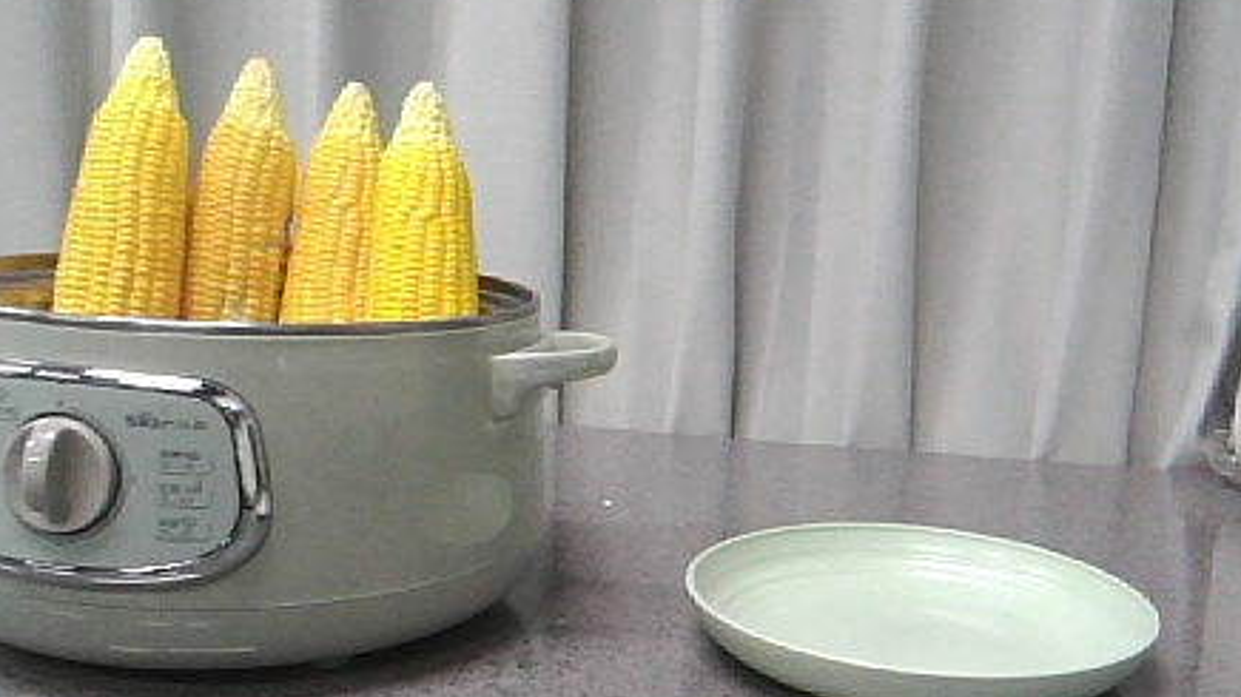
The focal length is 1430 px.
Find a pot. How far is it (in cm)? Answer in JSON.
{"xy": [149, 496], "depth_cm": 47.4}
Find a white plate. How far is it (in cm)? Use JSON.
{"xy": [869, 613], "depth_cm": 63.1}
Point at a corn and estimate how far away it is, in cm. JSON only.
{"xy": [129, 200], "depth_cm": 59.9}
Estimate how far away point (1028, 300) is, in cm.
99.4
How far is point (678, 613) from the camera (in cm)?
63.5
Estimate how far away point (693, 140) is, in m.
0.977
